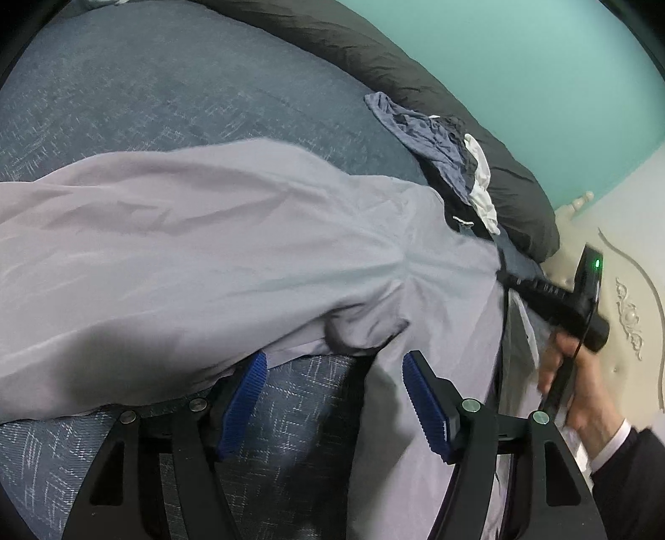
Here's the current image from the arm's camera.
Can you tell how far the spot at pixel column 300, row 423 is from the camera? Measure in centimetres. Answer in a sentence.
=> Measured from the camera, the spot at pixel column 300, row 423 is 13.3 centimetres away.
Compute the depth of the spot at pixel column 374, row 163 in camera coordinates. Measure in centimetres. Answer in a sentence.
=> From the viewpoint of this photo, the spot at pixel column 374, row 163 is 36.4 centimetres away.
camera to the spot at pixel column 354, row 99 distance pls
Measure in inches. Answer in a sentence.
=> The range from the camera to the spot at pixel column 354, row 99 is 20.2 inches.
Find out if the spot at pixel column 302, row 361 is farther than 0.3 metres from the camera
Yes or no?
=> no
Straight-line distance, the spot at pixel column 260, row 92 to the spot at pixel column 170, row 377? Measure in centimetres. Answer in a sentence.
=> The distance of the spot at pixel column 260, row 92 from the spot at pixel column 170, row 377 is about 34.7 centimetres.
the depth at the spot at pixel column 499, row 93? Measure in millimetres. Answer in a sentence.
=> The spot at pixel column 499, row 93 appears at a camera distance of 713 millimetres.
